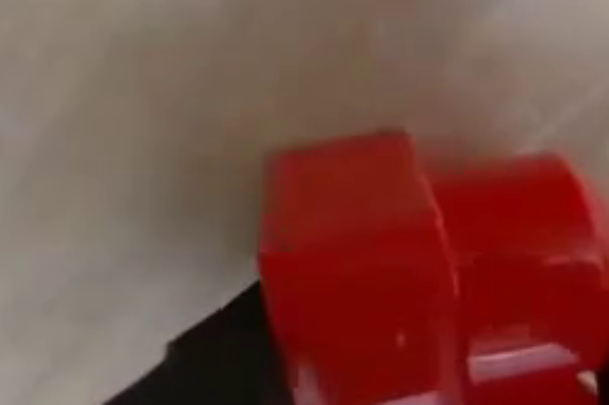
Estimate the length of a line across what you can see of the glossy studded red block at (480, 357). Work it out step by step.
Actual span ≈ 3.4 cm
Edges: (286, 365), (606, 352)
Span in the image = √((606 - 286)² + (365 - 352)²) = 320 px
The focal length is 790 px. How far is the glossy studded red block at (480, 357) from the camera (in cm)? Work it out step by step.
Distance from the camera = focal length · actual span / span in the image = 790 · 3.4 / 320 = 8.4 cm
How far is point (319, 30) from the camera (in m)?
0.09
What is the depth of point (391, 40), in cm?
8.6
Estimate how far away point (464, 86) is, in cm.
8.8
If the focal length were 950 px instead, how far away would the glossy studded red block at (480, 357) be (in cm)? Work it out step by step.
Distance from the camera = focal length · actual span / span in the image = 950 · 3.4 / 320 = 10.1 cm
